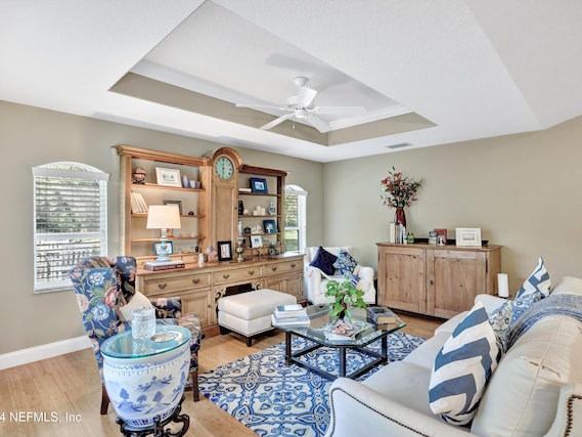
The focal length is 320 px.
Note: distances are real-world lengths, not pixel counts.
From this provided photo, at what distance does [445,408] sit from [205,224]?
11.8 ft

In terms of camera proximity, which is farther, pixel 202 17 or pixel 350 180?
pixel 350 180

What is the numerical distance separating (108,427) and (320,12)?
291cm

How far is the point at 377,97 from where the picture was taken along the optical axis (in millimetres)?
3688

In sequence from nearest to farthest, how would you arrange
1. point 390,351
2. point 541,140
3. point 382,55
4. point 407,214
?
1. point 382,55
2. point 390,351
3. point 541,140
4. point 407,214

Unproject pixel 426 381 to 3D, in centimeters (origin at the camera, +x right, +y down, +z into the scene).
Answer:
(75, 90, 177)

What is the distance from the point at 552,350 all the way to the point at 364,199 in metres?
4.64

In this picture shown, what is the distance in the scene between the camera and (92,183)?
3.58 m

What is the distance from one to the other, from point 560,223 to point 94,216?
542cm

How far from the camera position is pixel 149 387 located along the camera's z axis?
5.33 ft

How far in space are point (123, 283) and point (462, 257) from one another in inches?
153

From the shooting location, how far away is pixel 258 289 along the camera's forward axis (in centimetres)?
435

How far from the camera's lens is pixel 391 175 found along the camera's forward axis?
5.27 meters

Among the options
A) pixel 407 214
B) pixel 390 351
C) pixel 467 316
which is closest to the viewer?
pixel 467 316

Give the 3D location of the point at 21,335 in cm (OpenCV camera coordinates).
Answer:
(-260, 113, 314)

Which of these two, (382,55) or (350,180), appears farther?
(350,180)

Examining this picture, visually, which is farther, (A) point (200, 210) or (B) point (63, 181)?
(A) point (200, 210)

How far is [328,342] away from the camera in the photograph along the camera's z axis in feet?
7.98

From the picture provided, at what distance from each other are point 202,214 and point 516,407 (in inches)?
152

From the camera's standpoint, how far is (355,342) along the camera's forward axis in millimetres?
2429

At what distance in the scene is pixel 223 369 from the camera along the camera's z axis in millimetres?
2933

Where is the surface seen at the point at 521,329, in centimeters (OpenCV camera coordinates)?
(120, 57, 165)

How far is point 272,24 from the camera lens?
1880 millimetres
